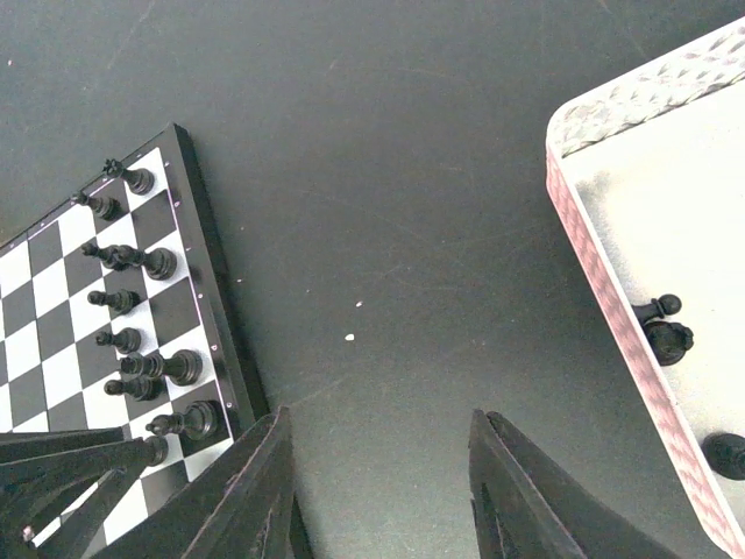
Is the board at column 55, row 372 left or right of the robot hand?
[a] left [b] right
[a]
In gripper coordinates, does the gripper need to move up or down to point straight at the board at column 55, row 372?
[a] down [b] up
[a]
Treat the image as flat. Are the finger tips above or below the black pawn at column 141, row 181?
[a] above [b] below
[b]
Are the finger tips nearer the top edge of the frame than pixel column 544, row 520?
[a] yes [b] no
[a]
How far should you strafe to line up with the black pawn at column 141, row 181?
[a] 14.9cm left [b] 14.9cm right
[a]
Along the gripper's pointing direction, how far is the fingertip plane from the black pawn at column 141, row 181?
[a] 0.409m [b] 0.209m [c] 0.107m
[b]
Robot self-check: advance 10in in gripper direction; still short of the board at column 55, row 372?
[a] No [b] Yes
[a]
